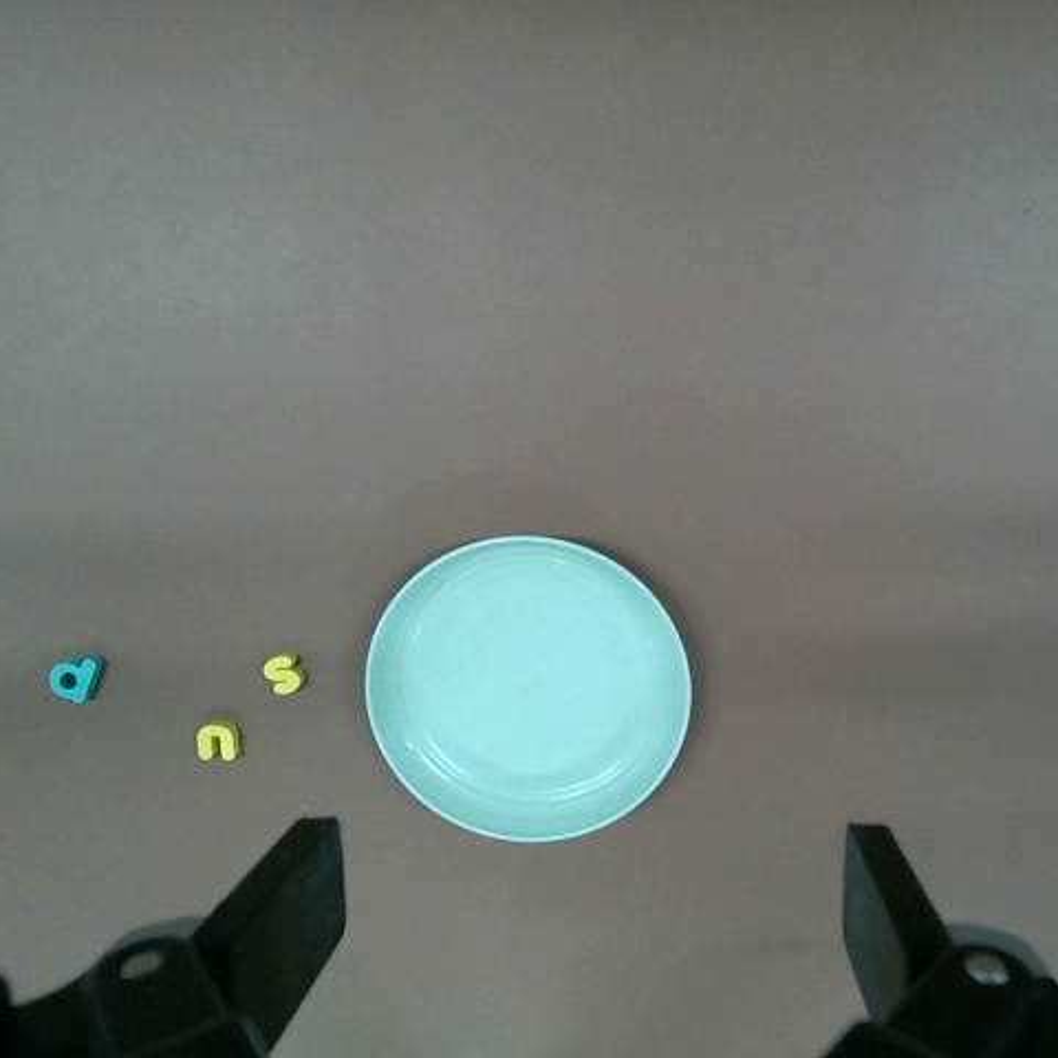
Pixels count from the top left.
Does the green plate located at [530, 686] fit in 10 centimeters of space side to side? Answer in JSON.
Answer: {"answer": false}
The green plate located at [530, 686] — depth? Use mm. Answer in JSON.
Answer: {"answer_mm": 540}
